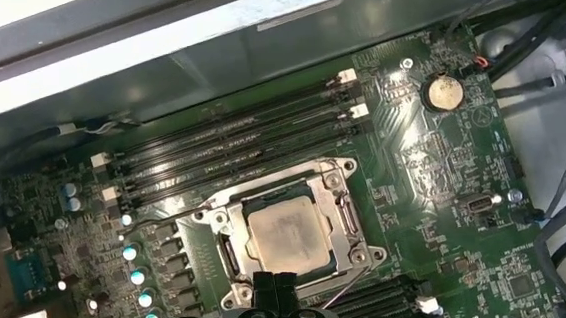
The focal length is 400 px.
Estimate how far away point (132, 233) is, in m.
0.239
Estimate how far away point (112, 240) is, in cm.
23.9
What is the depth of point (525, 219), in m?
0.221
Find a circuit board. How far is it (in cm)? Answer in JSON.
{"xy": [436, 187], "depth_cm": 23.4}
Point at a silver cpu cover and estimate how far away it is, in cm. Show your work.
Pixel: (287, 220)
Endpoints: (221, 258), (356, 213)
Size in pixels = sqrt((356 - 221)**2 + (258 - 213)**2) = 142 px
Real size ~ 8.3 cm
Distance = focal length * real size / size in pixels = 400 * 8.3 / 142 = 23.4 cm
